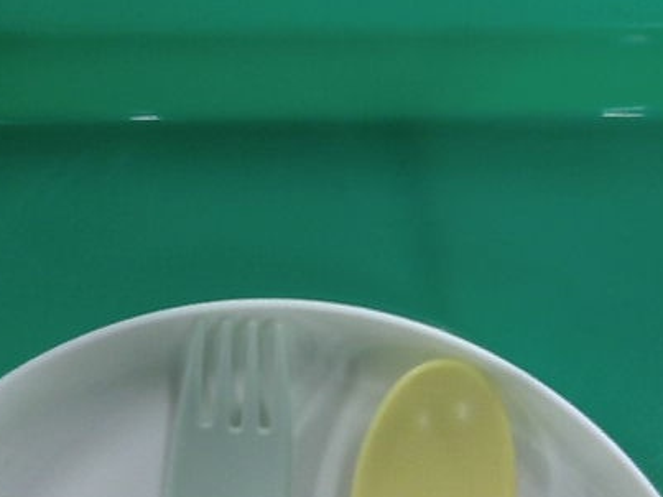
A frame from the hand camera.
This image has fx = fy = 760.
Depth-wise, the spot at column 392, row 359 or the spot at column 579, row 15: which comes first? The spot at column 579, row 15.
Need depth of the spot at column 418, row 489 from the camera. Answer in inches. Approximately 6.1in.
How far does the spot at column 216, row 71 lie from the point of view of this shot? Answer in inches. Approximately 6.2in.
